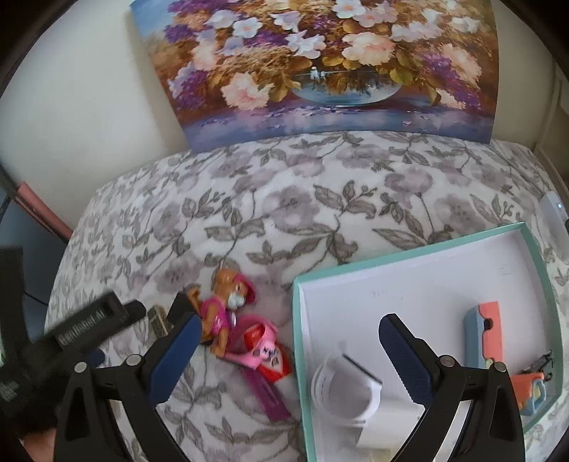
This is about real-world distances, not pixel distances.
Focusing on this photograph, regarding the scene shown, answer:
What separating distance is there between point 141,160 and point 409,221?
658mm

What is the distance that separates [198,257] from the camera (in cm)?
26.1

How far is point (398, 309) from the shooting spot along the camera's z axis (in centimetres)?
17.8

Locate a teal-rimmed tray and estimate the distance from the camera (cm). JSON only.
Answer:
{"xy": [297, 319], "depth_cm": 17.3}

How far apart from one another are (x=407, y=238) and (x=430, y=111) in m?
0.242

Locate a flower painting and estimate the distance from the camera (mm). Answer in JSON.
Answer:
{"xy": [319, 68], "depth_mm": 239}

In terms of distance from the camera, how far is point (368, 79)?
0.780 ft

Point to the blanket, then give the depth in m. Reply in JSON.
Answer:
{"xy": [284, 199], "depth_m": 0.274}

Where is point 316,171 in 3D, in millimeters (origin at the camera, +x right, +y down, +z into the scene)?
(38, -108, 285)

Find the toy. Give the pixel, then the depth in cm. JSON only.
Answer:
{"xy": [248, 335], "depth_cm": 18.3}

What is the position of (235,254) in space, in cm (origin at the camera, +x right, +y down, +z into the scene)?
(-6.2, 0.5, 25.1)

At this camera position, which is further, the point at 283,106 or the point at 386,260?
the point at 283,106

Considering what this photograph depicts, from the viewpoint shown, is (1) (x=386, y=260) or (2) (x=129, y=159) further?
(2) (x=129, y=159)

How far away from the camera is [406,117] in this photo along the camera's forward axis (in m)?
0.271

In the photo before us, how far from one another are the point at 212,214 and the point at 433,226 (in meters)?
0.286

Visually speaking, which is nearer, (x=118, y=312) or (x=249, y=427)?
(x=118, y=312)

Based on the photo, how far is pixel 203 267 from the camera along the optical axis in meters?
0.252

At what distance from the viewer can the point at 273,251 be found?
0.788 ft

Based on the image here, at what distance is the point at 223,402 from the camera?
17.2 centimetres

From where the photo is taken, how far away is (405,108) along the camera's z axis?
259 millimetres

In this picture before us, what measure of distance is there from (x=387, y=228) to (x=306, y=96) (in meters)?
0.241
